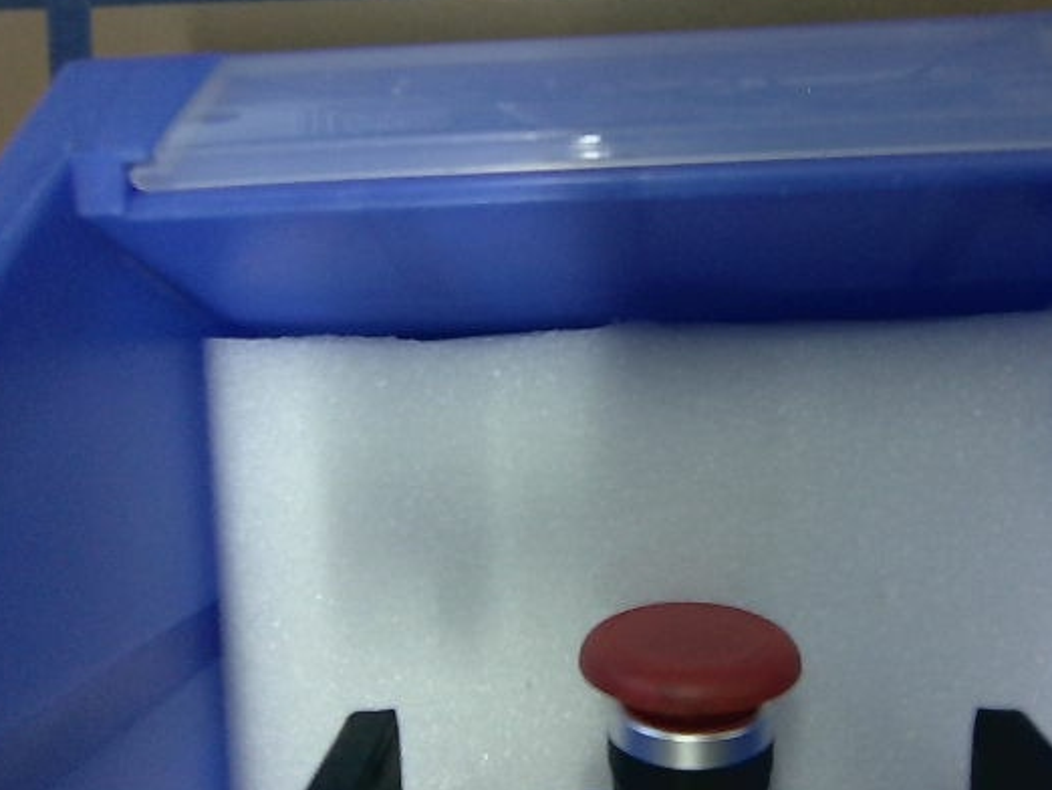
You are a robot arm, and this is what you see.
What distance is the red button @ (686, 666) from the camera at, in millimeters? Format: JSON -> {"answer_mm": 153}
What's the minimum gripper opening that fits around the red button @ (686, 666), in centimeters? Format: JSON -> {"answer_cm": 3.7}
